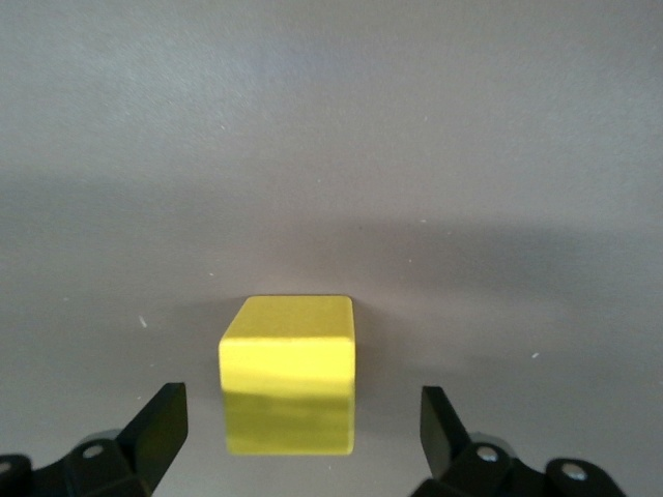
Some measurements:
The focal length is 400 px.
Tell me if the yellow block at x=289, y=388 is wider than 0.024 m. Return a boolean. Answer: True
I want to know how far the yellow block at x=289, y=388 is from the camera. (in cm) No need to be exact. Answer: 15
